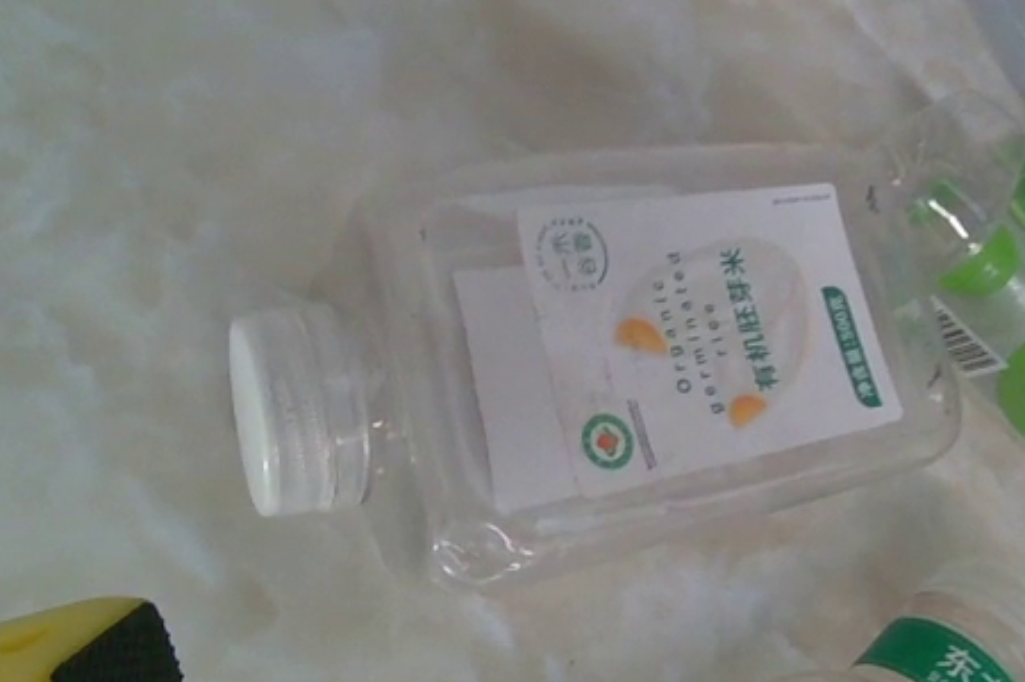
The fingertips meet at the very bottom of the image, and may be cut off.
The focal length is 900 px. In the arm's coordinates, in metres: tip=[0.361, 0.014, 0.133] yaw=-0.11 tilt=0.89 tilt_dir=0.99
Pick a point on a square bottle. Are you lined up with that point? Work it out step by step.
Square bottle: at (644, 362)
Going straight down, the gripper lands at: (340, 628)
Error right in the image ≈ 0.044 m
Error up in the image ≈ 0.053 m
Image right, in the arm's axes = (cos(yaw), sin(yaw)) = (cos(-0.11), sin(-0.11)) = (0.994, -0.110)
Image up, in the arm's axes = (-sin(yaw), cos(yaw)) = (0.110, 0.994)
Move = error right × image right + error up × image up = 0.044 × (0.994, -0.110) + 0.053 × (0.110, 0.994) = (0.050, 0.048) m
New position = tip + move = (0.361, 0.014) + (0.050, 0.048) = (0.411, 0.062) m
Length of the move = √(0.050² + 0.048²) = 0.069 m
Lined up (within 0.02 m)? 0.069 ≥ 0.02, so no
